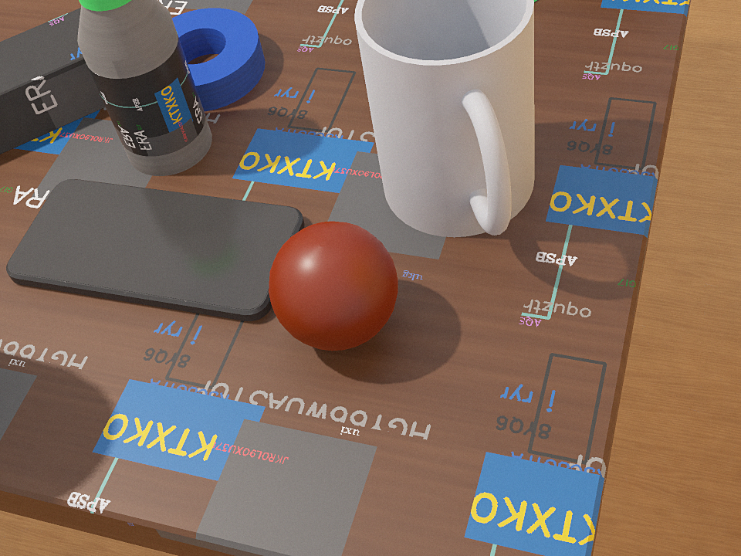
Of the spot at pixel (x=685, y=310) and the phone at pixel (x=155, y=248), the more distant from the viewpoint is the spot at pixel (x=685, y=310).
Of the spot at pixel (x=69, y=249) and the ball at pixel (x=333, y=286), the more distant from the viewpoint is the spot at pixel (x=69, y=249).
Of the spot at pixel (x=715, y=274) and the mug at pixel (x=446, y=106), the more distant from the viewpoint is the spot at pixel (x=715, y=274).
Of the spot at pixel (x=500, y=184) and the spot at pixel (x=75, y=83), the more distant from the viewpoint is the spot at pixel (x=75, y=83).
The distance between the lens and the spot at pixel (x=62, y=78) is 557 mm.
